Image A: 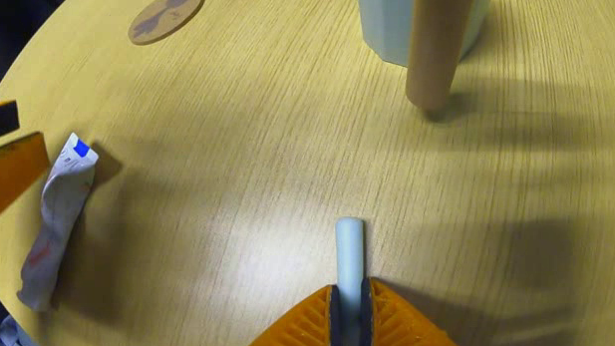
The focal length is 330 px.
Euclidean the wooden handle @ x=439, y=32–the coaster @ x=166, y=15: 0.27 m
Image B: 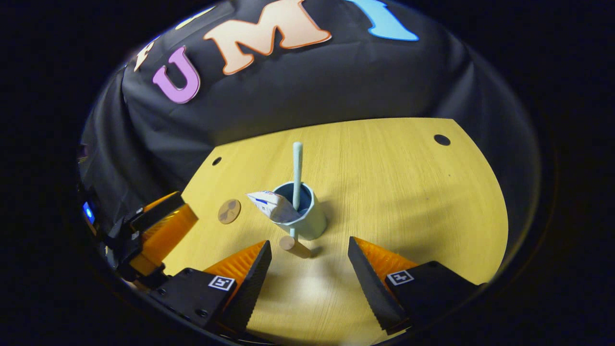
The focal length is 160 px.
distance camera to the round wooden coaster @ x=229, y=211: 0.37 m
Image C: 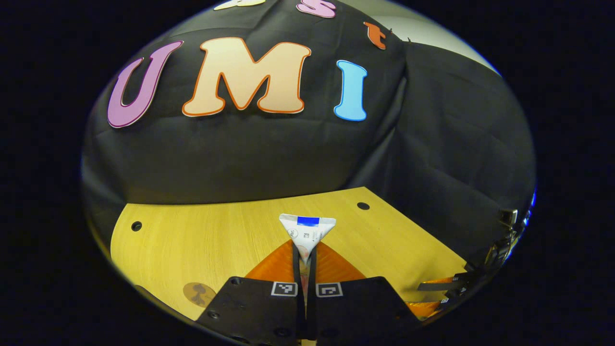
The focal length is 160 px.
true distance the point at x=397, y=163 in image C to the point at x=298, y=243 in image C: 0.65 m
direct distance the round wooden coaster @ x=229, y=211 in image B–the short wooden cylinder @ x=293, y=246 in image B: 0.28 m
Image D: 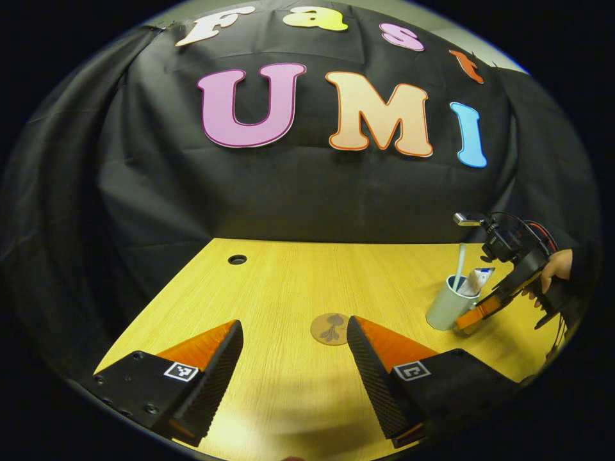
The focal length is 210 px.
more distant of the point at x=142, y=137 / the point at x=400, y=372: The point at x=142, y=137
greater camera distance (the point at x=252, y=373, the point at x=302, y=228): The point at x=302, y=228
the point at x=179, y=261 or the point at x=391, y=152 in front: The point at x=391, y=152
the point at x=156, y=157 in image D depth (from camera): 0.55 m
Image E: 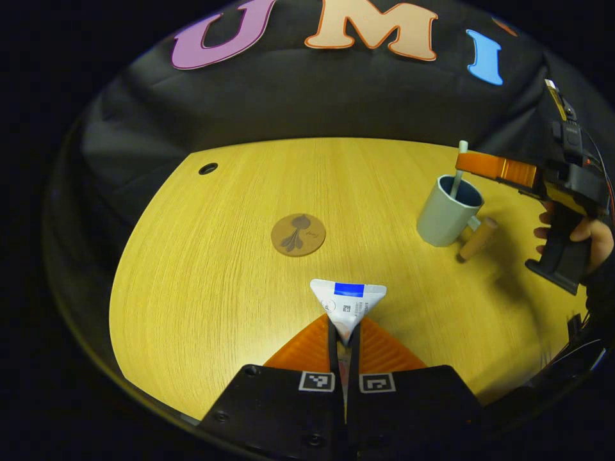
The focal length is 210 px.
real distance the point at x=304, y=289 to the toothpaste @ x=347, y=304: 0.10 m
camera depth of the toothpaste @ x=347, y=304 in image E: 0.12 m
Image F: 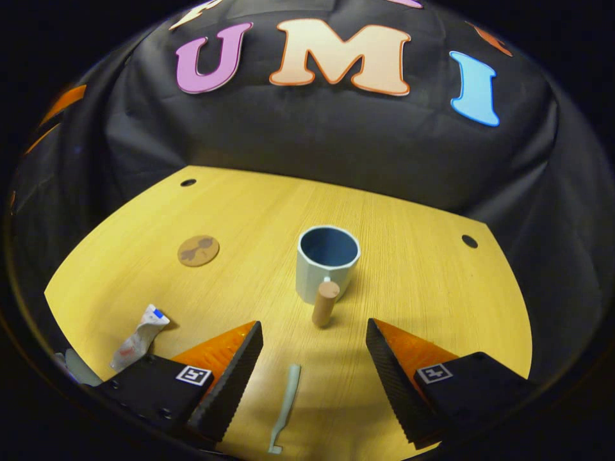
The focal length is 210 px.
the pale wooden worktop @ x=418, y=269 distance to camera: 0.34 m
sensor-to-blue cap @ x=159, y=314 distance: 0.21 m
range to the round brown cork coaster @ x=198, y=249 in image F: 0.35 m
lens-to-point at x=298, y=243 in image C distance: 0.11 m
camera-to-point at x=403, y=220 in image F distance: 0.47 m
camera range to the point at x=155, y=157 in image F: 0.64 m
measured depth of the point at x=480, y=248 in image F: 0.39 m
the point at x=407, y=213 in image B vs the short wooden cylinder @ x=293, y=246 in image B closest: The short wooden cylinder @ x=293, y=246 in image B
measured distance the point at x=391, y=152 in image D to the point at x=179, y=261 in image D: 0.97 m
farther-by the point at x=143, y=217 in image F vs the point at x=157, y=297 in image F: 0.18 m
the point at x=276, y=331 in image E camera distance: 0.18 m
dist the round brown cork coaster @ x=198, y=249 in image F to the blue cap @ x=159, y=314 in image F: 0.17 m
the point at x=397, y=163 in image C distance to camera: 0.60 m
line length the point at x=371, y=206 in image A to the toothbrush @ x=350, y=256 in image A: 0.03 m
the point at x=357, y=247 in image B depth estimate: 0.12 m
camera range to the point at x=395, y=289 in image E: 0.20 m
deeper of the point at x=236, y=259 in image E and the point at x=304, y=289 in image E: The point at x=236, y=259 in image E
